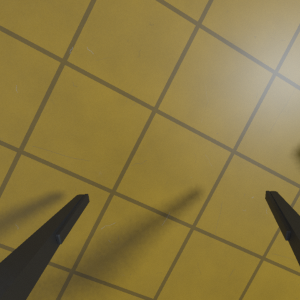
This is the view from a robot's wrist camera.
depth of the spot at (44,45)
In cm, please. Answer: Around 16.3 centimeters.
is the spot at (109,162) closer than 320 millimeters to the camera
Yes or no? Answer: yes
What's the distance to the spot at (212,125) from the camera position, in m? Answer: About 0.169 meters from the camera.
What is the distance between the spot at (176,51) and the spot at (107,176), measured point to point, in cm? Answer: About 9.0 centimeters apart.
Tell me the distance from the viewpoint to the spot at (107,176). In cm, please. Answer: 17.4 centimeters.
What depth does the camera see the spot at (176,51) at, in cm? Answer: Maybe 16.3 centimeters.
